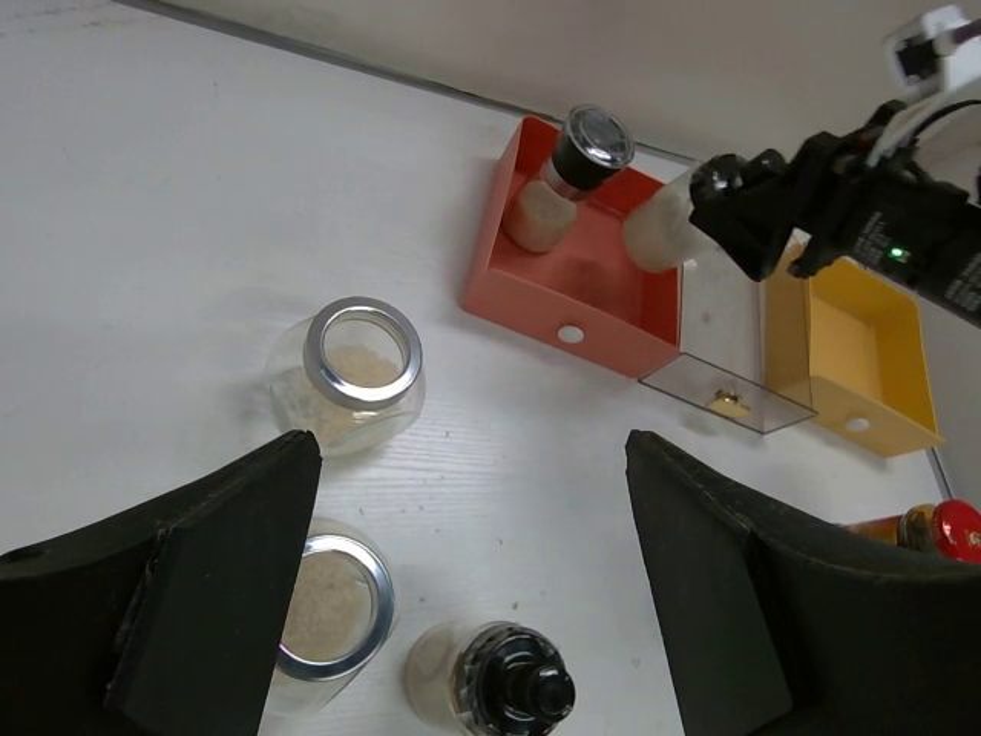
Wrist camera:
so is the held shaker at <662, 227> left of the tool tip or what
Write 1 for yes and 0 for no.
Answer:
0
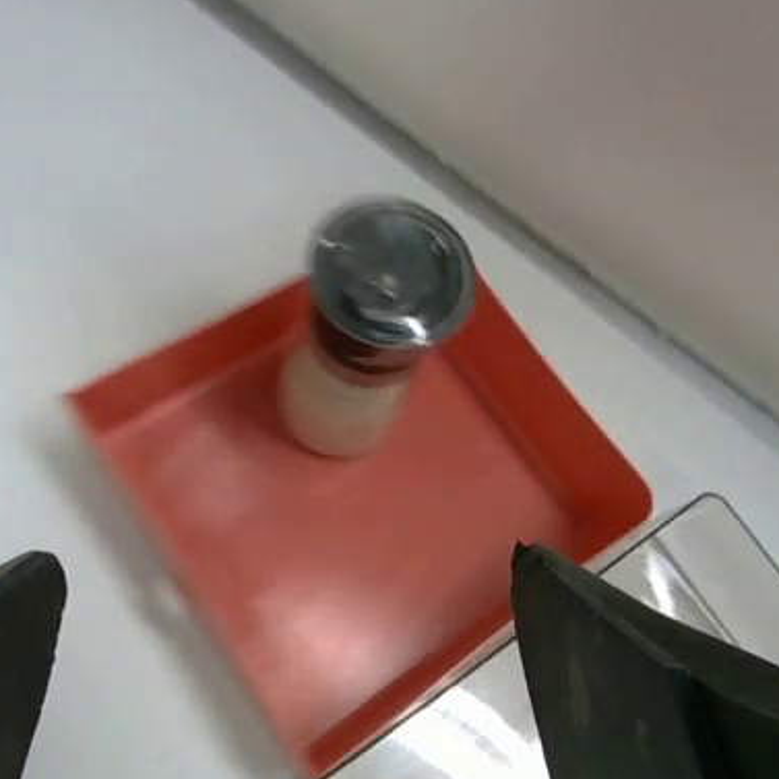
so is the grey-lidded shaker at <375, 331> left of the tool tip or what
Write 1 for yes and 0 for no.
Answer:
0
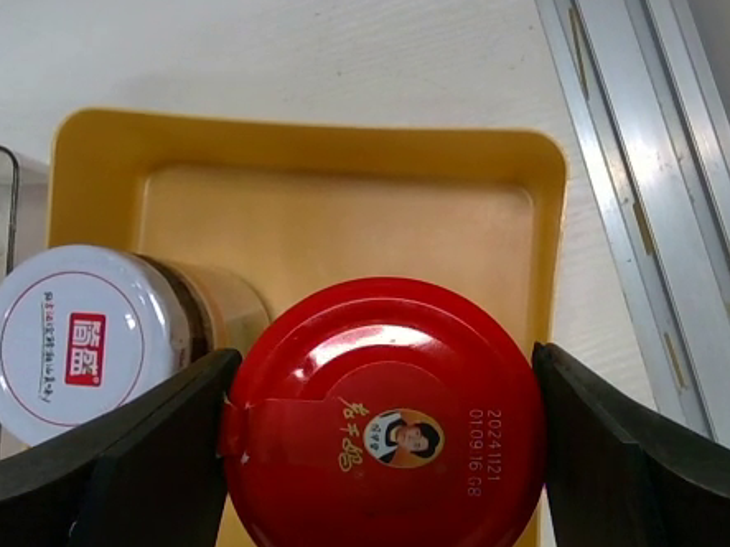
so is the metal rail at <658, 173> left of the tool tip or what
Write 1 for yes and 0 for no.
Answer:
0
